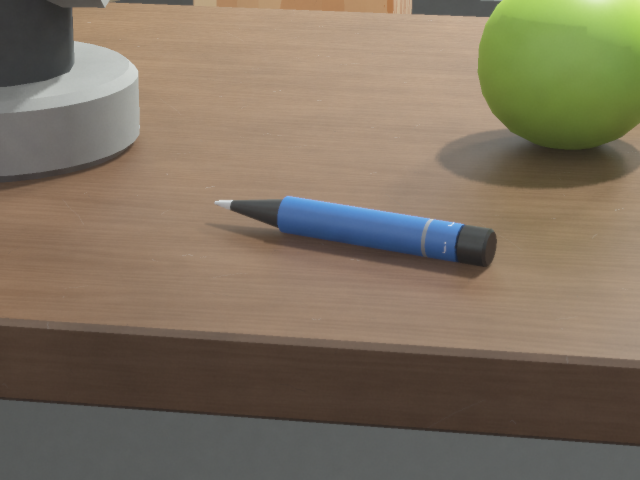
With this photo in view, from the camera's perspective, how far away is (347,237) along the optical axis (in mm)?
582

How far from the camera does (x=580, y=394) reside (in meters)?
0.494

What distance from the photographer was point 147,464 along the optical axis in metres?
2.066

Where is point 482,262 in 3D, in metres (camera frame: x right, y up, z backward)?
(0.059, -0.008, -0.561)

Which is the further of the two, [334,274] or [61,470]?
[61,470]

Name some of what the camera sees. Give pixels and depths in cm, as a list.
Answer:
- marker (372,228): 57.6 cm

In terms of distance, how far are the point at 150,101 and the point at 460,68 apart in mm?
183

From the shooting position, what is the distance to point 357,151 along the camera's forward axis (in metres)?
0.707

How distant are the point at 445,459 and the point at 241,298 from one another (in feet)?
5.220

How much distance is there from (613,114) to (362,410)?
0.774 ft

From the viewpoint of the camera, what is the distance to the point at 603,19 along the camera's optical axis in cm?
67.2

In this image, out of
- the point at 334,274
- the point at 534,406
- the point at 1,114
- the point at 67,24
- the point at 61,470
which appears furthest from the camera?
the point at 61,470

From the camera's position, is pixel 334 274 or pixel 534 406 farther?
pixel 334 274

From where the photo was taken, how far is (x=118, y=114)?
0.684 meters

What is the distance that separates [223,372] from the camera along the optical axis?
50.9 centimetres

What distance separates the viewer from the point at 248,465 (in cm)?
206.7

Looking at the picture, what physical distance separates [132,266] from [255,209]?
60 millimetres

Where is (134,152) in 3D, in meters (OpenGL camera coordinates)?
(-0.084, 0.039, -0.701)
